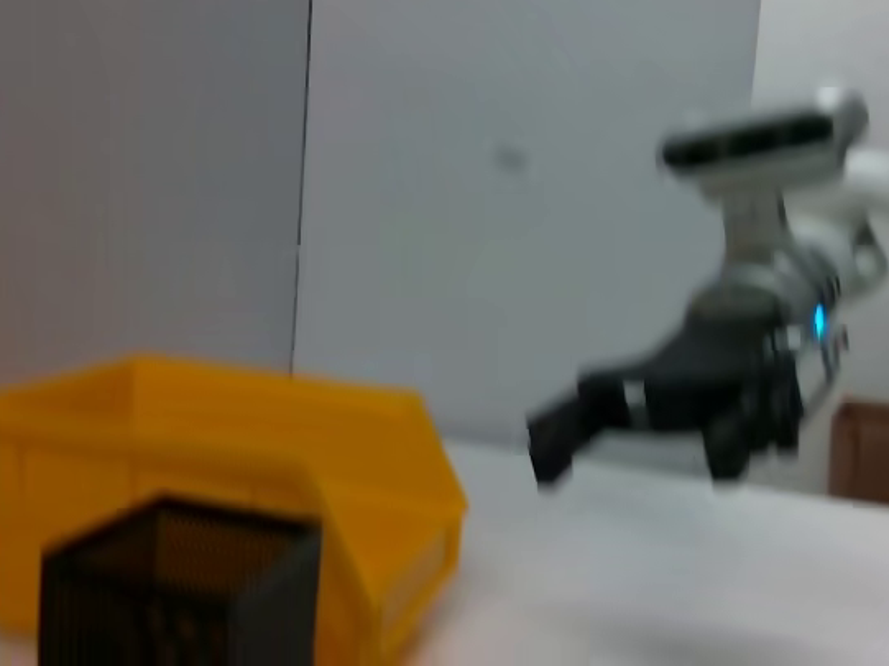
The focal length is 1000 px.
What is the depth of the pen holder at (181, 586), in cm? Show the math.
Physical span ~ 9.4 cm
Edge pixels: (41, 582), (317, 582)
Apparent span = 317 - 41 = 276 px
Distance = focal length * physical span / apparent span = 1000 * 9.4 / 276 = 34.1 cm
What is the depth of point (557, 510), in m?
0.734
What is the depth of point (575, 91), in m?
0.871
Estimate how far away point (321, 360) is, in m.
0.946
